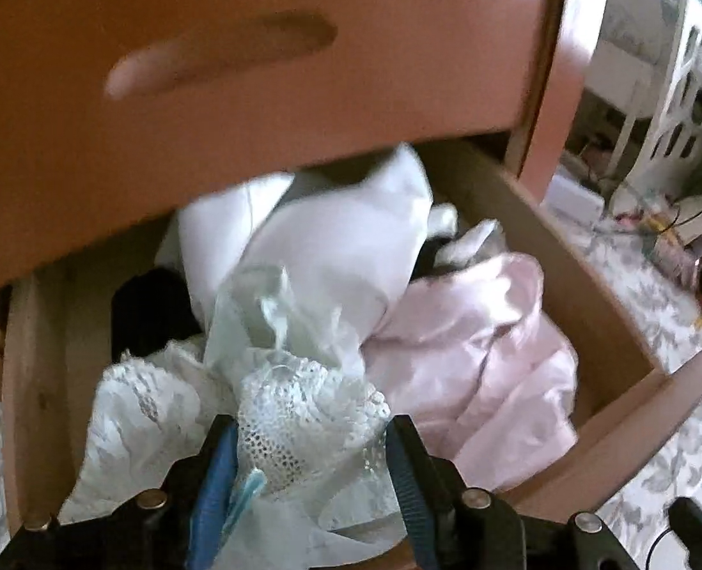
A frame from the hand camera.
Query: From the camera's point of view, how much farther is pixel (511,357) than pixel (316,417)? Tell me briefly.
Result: By about 3.1 in.
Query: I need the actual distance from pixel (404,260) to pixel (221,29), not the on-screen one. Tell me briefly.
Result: About 5.2 in, straight-line.
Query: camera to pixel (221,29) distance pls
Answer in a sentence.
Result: I'd estimate 5.1 in.
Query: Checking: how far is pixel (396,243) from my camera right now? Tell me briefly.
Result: 7.6 in, roughly.
